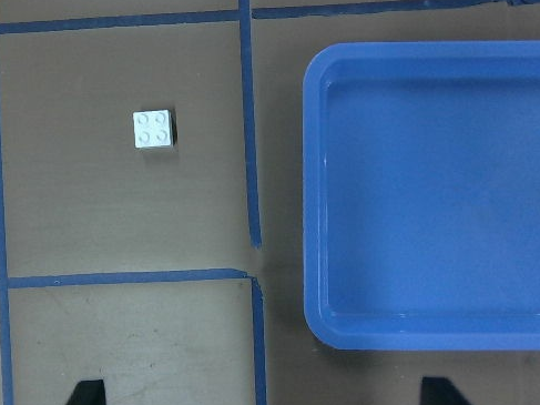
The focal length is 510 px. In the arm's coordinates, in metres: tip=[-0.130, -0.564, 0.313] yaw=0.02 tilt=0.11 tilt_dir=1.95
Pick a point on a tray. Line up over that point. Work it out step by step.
Tray: pixel (440, 144)
Where the gripper would land: (252, 258)
Gap right in the image ~ 0.174 m
Gap up in the image ~ 0.104 m
Image right, in the arm's axes = (cos(yaw), sin(yaw)) = (cos(0.02), sin(0.02)) = (1.000, 0.020)
Image up, in the arm's axes = (-sin(yaw), cos(yaw)) = (-0.020, 1.000)
Move = gap right * image right + gap up * image up = 0.174 * (1.000, 0.020) + 0.104 * (-0.020, 1.000) = (0.172, 0.107) m
Target = tip + move = (-0.130, -0.564) + (0.172, 0.107) = (0.042, -0.457) m
Distance to move = sqrt(0.172**2 + 0.107**2) = 0.203 m
Lined up before the move (within 0.02 m)? 0.203 >= 0.02, so no
